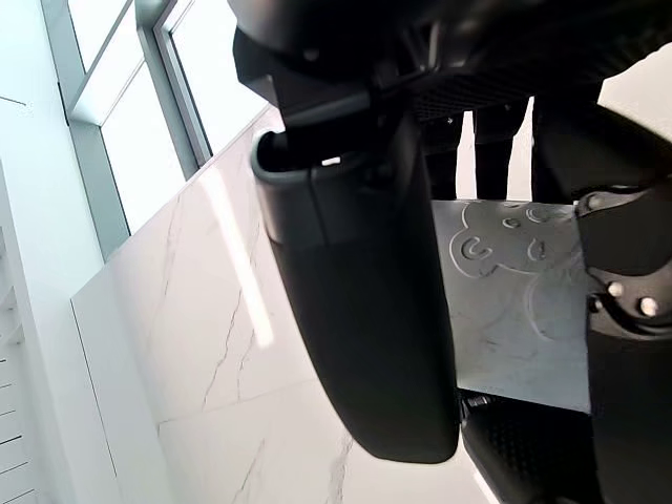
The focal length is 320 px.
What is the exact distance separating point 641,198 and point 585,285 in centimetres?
2.8

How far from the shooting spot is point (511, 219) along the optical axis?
8.2cm

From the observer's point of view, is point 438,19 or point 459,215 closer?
point 438,19

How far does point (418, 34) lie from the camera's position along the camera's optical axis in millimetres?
45

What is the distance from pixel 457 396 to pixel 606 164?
53 millimetres

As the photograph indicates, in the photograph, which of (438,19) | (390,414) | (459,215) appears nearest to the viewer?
(438,19)

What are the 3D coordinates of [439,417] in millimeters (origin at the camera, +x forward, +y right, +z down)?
(64, 19, 32)

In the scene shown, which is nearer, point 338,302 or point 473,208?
point 338,302

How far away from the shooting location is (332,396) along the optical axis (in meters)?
0.069

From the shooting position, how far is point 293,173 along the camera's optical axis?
49mm

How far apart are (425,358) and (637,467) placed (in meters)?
0.036

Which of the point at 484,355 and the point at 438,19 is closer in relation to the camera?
the point at 438,19

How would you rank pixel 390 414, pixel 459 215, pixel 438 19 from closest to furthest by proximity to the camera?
pixel 438 19 → pixel 390 414 → pixel 459 215

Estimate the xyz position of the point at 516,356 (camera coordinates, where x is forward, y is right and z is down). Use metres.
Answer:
(0.074, 0.040, 0.023)

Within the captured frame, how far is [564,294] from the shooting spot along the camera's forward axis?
0.073 meters

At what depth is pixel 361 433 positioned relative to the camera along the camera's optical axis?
72 millimetres

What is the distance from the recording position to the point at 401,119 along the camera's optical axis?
49 millimetres

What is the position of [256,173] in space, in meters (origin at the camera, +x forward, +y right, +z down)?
(0.052, -0.014, -0.014)

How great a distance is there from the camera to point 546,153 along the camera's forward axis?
6.8 cm

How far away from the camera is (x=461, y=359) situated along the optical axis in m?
0.078

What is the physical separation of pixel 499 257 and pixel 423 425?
43 mm

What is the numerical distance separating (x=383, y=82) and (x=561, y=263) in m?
0.059
